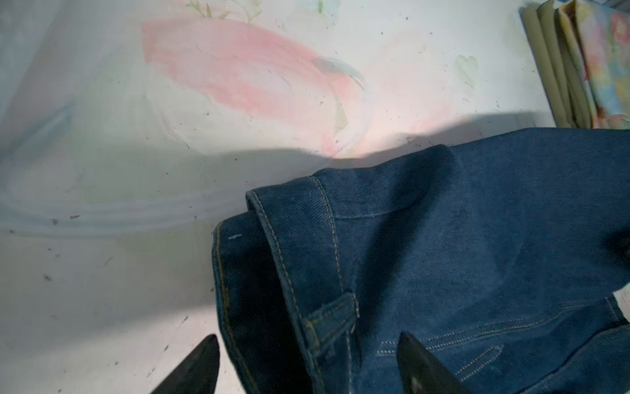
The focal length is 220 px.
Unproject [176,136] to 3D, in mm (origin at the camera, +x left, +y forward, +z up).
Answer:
(90, 151, 49)

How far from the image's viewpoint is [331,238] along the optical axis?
128 millimetres

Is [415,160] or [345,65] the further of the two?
[345,65]

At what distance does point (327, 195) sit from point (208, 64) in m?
0.131

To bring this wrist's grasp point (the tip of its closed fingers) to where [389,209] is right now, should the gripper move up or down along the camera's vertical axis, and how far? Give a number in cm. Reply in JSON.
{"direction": "up", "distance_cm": 5.3}

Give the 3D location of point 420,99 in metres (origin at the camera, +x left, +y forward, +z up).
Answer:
(-0.122, 0.238, 0.114)

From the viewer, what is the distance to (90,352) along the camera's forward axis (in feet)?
0.400

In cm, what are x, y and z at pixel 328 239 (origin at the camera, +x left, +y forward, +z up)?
(-1.2, 12.6, -1.5)

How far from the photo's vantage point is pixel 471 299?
0.560 ft

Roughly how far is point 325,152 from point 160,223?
5.14 inches

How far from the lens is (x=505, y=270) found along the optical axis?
7.36 inches

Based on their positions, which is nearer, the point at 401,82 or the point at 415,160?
the point at 415,160

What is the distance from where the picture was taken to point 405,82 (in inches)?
9.18

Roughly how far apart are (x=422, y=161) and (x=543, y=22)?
0.344 meters

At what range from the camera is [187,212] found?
14.7 cm

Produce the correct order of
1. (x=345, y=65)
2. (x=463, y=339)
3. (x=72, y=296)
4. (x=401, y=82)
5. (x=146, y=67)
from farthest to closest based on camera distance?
(x=401, y=82), (x=345, y=65), (x=463, y=339), (x=146, y=67), (x=72, y=296)

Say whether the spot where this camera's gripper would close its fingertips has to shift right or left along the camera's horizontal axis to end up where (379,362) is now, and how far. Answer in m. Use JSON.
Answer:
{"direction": "right", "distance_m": 0.049}

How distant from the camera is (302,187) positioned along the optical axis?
0.419 feet

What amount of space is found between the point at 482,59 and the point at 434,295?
0.999 feet

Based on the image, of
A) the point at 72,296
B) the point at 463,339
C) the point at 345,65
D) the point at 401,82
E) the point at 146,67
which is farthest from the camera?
the point at 401,82

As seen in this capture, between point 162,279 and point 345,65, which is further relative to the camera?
point 345,65

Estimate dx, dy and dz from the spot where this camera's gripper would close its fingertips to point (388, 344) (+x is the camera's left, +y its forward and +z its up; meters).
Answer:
(-0.055, 0.053, -0.031)

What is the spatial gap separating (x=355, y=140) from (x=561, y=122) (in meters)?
0.328

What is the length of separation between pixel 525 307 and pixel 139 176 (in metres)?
0.327

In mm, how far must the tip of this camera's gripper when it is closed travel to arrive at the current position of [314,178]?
83

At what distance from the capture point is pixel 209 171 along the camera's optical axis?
15.5 centimetres

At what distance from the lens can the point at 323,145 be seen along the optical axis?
0.189 metres
